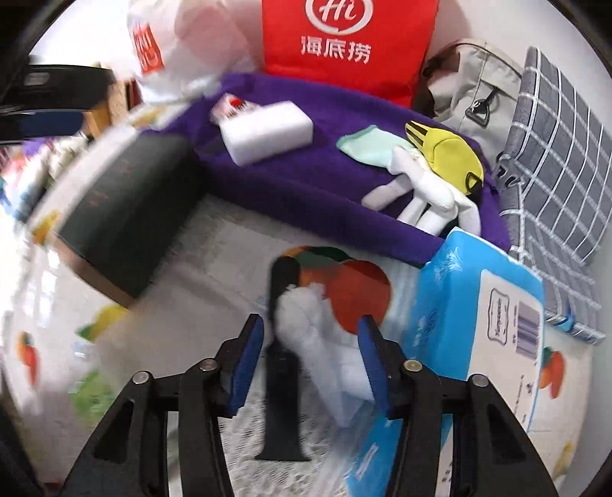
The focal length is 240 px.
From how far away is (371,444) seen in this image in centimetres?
9.8

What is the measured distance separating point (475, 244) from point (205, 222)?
191 mm

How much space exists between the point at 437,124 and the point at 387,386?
302 mm

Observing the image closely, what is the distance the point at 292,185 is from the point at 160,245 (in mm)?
104

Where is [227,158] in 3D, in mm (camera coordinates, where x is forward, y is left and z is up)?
(208, 82, 101)

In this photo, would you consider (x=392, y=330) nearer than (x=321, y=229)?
Yes

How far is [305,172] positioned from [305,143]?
0.039m

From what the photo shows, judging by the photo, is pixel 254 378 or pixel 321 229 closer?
pixel 254 378

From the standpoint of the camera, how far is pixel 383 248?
15.8 centimetres

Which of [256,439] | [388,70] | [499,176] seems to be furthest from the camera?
[388,70]

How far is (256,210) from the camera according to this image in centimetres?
18.0

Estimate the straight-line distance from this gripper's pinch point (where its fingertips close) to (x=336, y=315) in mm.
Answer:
24

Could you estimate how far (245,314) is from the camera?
0.475 ft

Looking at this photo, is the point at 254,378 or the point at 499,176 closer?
the point at 254,378

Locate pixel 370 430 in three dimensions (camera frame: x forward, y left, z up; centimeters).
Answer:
(11.3, -3.6, -10.3)

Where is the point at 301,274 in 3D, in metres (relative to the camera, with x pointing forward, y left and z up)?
(0.160, 0.006, -0.010)

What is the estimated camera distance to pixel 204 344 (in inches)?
5.22

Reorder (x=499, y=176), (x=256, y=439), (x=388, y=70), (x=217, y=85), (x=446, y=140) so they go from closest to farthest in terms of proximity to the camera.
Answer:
1. (x=256, y=439)
2. (x=446, y=140)
3. (x=499, y=176)
4. (x=388, y=70)
5. (x=217, y=85)

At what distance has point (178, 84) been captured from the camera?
24.8 centimetres

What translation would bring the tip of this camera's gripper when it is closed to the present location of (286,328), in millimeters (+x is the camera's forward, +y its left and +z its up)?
(5, 16, -4)

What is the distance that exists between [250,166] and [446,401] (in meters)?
0.222

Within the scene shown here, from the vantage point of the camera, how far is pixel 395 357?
0.076m

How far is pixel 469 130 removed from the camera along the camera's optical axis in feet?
0.720

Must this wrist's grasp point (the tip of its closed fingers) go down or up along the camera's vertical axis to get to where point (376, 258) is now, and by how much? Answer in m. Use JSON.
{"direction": "up", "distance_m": 0.038}

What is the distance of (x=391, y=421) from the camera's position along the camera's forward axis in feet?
0.306

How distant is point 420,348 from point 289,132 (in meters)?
0.201

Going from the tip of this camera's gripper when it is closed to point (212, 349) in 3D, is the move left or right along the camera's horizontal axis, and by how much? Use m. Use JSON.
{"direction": "left", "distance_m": 0.063}
